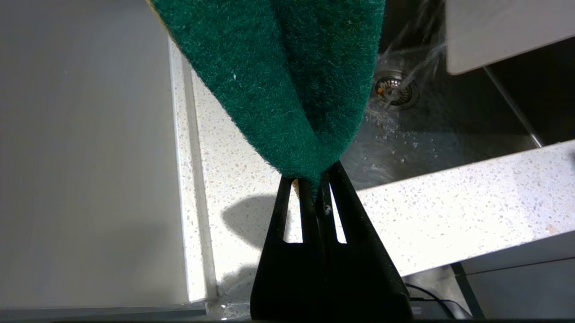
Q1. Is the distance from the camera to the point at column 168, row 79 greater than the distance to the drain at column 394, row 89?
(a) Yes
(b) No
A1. (b)

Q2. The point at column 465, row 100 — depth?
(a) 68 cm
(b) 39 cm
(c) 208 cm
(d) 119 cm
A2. (a)

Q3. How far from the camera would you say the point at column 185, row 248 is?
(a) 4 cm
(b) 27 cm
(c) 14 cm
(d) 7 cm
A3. (b)

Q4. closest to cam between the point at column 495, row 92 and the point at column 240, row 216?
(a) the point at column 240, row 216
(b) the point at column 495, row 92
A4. (a)

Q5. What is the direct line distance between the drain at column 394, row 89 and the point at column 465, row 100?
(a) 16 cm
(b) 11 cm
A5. (a)

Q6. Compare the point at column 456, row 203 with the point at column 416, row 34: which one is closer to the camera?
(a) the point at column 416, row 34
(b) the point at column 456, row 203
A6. (b)

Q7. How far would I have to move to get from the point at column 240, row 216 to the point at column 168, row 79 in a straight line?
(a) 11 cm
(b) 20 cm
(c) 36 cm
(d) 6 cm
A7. (b)

